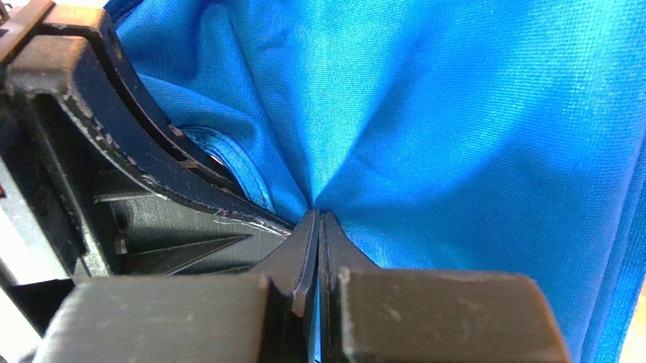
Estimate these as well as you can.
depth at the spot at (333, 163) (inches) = 5
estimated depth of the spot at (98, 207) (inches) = 3
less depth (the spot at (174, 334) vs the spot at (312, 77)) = spot at (174, 334)
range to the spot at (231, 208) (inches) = 5
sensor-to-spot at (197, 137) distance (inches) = 5
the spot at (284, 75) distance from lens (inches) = 5
